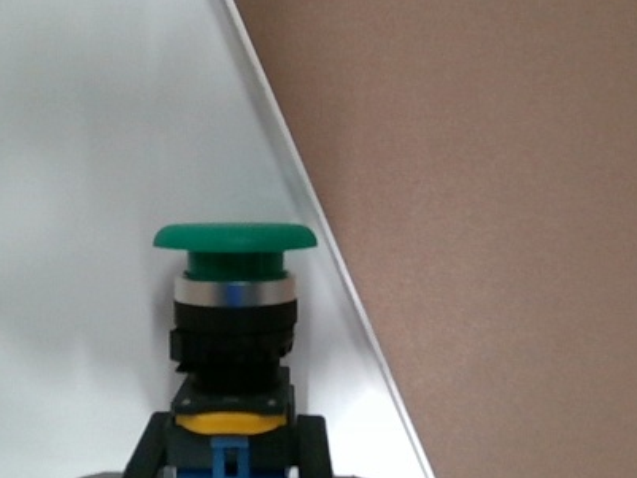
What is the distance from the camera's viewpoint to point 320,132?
24.5 cm

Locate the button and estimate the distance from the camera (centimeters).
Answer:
(231, 323), 13.3 centimeters

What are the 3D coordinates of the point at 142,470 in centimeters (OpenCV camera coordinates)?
(-3.7, 4.9, 12.8)

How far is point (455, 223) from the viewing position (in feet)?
0.830

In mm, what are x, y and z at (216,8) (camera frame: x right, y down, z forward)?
(-29, -65, 172)

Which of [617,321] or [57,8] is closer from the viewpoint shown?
[57,8]

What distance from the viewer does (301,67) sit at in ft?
0.793

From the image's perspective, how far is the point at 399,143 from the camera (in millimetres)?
248

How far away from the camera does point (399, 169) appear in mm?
249

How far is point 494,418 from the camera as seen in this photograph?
0.870 feet

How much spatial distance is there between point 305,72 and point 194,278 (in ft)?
0.433

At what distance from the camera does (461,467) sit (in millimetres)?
267

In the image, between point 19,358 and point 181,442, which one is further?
point 19,358

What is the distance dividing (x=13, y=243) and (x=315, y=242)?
0.097 m

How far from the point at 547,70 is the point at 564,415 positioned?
0.143 m

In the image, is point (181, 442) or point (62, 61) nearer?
point (181, 442)

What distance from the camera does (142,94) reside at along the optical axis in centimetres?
17.3

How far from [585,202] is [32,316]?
21.1 centimetres
